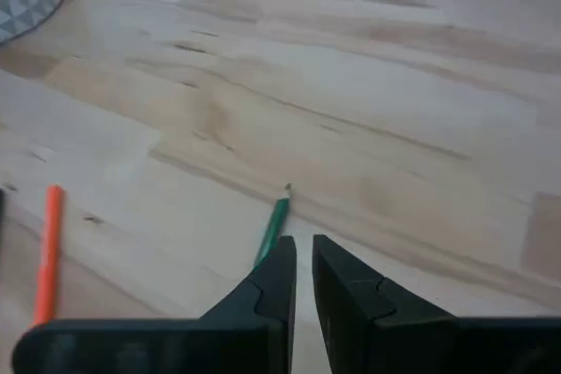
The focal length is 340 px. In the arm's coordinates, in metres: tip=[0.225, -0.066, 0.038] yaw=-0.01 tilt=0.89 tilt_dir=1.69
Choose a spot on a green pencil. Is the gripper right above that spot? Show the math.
Green pencil: at (274, 222)
Spot straight below the gripper: (312, 289)
Gap right in the picture ≈ -0.018 m
Gap up in the picture ≈ 0.036 m
Picture right, in the arm's axes = (cos(yaw), sin(yaw)) = (cos(-0.01), sin(-0.01)) = (1.000, -0.010)
Picture up, in the arm's axes = (-sin(yaw), cos(yaw)) = (0.010, 1.000)
Move = gap right · picture right + gap up · picture up = -0.018 · (1.000, -0.010) + 0.036 · (0.010, 1.000) = (-0.018, 0.036) m
New position = tip + move = (0.225, -0.066) + (-0.018, 0.036) = (0.207, -0.030) m
Length of the move = √((-0.018)² + 0.036²) = 0.040 m
Lined up (within 0.02 m)? 0.040 ≥ 0.02, so no
